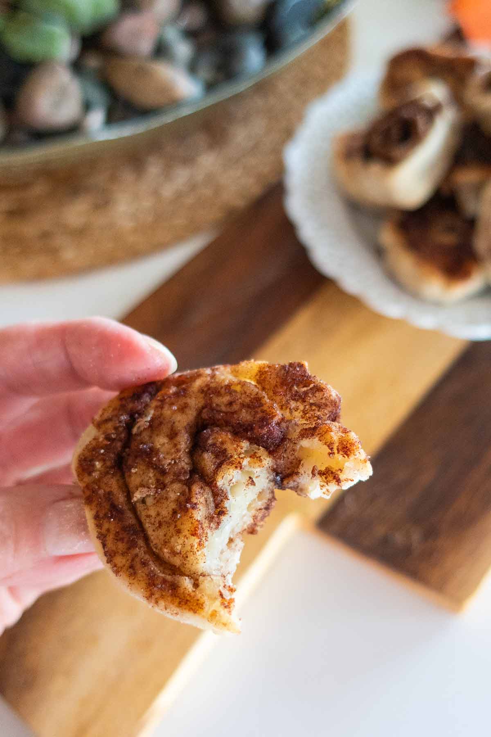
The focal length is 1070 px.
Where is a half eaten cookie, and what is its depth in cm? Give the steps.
Pixel: (206, 476)
Endpoints: (102, 560), (323, 383)
Size in pixels = √((323 - 102)² + (560 - 383)²) = 283 px
True size ≈ 7.2 cm
Distance from the camera = focal length × true size / size in pixels = 1070 × 7.2 / 283 = 27.2 cm
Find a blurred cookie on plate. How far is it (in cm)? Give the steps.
Pixel: (400, 152)
Endpoints: (347, 195), (455, 105)
Size in pixels = √((455 - 347)² + (195 - 105)²) = 141 px
True size ≈ 5.1 cm
Distance from the camera = focal length × true size / size in pixels = 1070 × 5.1 / 141 = 38.7 cm
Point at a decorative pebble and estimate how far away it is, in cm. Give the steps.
Pixel: (150, 82)
Endpoints: (104, 72), (201, 93)
Size in pixels = √((201 - 104)² + (93 - 72)²) = 99 px
True size ≈ 3.6 cm
Distance from the camera = focal length × true size / size in pixels = 1070 × 3.6 / 99 = 38.9 cm
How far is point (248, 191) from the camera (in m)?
0.444
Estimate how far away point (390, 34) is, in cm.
52.7
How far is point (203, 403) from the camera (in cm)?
27.7
